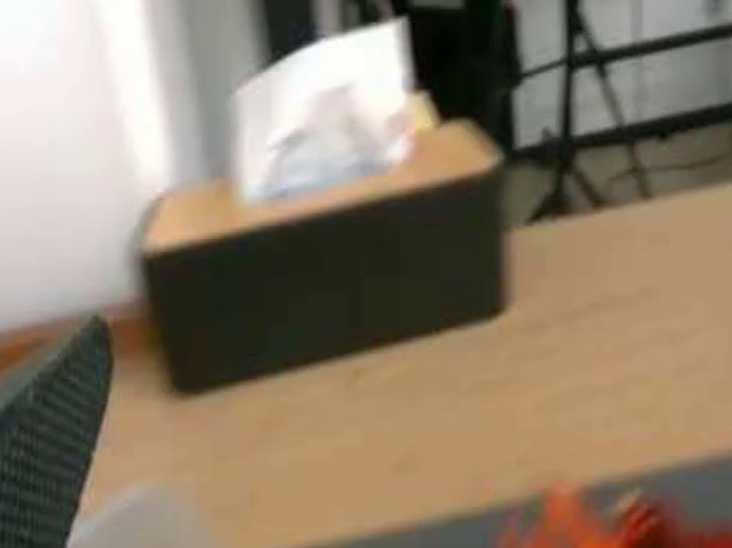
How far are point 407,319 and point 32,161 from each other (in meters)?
0.264

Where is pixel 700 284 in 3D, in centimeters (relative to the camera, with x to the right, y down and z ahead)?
(21.4, 0.5, 49.7)

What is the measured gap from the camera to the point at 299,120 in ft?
1.626

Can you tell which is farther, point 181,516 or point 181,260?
point 181,260

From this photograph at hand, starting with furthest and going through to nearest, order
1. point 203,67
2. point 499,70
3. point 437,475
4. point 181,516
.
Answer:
point 499,70, point 203,67, point 437,475, point 181,516

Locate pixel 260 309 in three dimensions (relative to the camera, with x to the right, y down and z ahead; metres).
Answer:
(-0.064, 0.016, 0.475)

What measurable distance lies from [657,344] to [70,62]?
389mm

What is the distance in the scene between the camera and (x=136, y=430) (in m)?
0.473

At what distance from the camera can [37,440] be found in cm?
9.4

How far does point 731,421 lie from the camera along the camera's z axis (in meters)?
0.395

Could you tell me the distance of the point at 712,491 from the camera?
362 millimetres

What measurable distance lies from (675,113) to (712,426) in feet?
8.064

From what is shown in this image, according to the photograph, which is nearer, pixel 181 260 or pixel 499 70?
pixel 181 260

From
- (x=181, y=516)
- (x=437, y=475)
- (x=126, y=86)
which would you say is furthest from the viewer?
(x=126, y=86)

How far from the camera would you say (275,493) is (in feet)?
1.327

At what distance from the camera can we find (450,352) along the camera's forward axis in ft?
1.577

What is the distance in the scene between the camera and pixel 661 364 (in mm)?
442

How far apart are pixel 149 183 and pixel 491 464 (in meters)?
0.280

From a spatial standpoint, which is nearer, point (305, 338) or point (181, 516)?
point (181, 516)

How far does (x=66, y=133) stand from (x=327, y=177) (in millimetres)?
177

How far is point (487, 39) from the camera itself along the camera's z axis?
216.6cm

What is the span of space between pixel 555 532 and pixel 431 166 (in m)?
0.228

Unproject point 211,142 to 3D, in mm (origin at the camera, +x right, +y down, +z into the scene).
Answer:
(-134, -85, 669)
